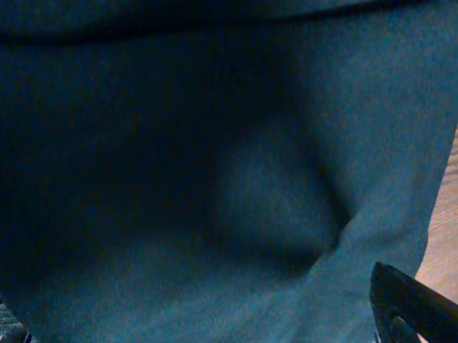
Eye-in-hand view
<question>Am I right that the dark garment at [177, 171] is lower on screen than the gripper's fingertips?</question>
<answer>no</answer>
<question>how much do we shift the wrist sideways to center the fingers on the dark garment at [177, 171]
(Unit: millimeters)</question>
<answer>7 to the left</answer>
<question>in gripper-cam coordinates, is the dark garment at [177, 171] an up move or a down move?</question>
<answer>up</answer>
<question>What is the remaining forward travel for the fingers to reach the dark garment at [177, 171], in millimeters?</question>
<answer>21</answer>
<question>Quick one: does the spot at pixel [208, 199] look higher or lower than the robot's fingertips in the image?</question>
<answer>higher</answer>
